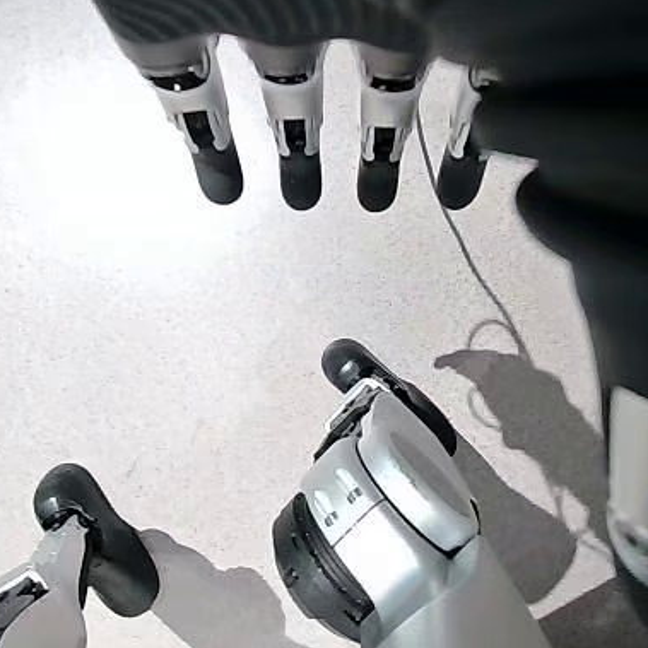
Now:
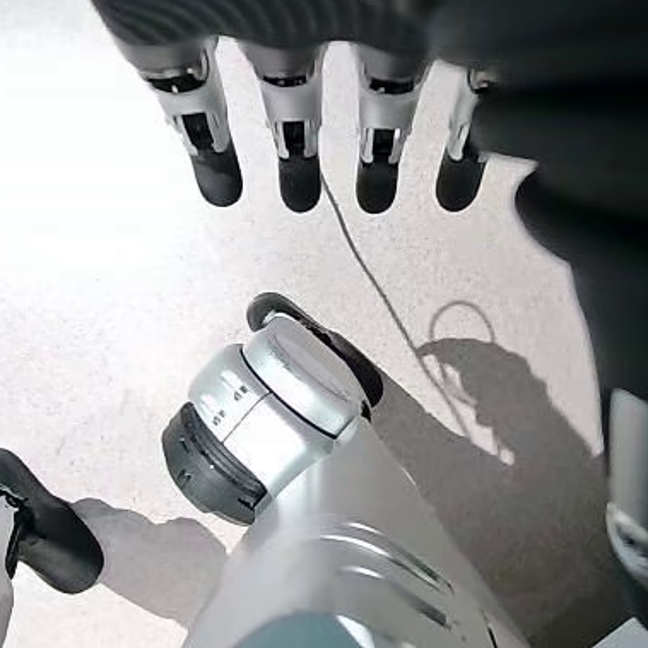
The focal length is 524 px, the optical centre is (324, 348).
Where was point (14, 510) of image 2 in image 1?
[85, 531]
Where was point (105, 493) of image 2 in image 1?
[168, 521]
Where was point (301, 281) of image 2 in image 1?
[383, 328]
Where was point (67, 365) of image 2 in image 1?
[146, 390]
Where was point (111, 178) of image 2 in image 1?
[209, 213]
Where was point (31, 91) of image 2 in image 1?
[142, 124]
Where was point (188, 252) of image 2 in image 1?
[274, 290]
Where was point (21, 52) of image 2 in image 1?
[137, 85]
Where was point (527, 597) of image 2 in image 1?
out of view
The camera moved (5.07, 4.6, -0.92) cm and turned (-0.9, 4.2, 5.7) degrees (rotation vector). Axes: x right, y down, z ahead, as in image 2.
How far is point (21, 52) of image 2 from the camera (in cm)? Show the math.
Match in image 1: (137, 85)
Lens distortion: too large to triangulate
Estimated depth: about 61.8 cm
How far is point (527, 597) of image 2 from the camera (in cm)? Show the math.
Match in image 1: out of view, so can't triangulate
Estimated depth: about 70.6 cm
